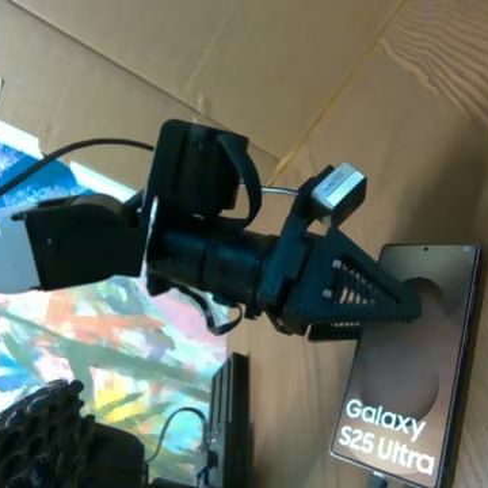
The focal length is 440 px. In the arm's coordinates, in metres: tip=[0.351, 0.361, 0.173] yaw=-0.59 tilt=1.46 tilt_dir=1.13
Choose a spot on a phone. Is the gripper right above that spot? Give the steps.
Phone: pixel (393, 434)
Where the gripper would land: right of the image
Error right in the image ≈ -0.108 m
Error up in the image ≈ 0.107 m
Image right, in the arm's axes = (cos(yaw), sin(yaw)) = (cos(-0.59), sin(-0.59)) = (0.831, -0.556)
Image up, in the arm's axes = (-sin(yaw), cos(yaw)) = (0.556, 0.831)
Move = error right × image right + error up × image up = -0.108 × (0.831, -0.556) + 0.107 × (0.556, 0.831) = (-0.030, 0.149) m
Target = tip + move = (0.351, 0.361) + (-0.030, 0.149) = (0.321, 0.510) m
Distance to move = √((-0.030)² + 0.149²) = 0.152 m
Lined up (within 0.02 m)? 0.152 ≥ 0.02, so no
